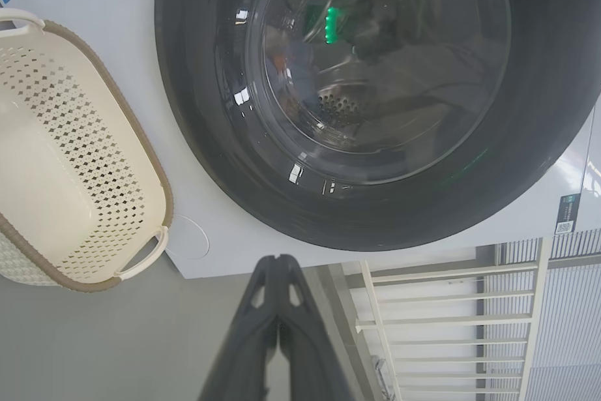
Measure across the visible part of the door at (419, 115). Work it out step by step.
True size ≈ 44.2 cm
Edge pixels: (175, 115), (587, 115)
Size in pixels = 587 − 175 = 412 px
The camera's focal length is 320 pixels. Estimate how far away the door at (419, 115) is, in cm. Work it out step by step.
Depth = focal length × true size ÷ size in pixels = 320 × 44.2 ÷ 412 = 34.3 cm
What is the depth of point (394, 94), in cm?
40.5
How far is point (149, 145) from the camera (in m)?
0.460
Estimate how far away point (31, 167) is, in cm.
43.0
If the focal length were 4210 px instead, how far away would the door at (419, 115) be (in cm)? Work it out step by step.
Depth = focal length × true size ÷ size in pixels = 4210 × 44.2 ÷ 412 = 451.7 cm
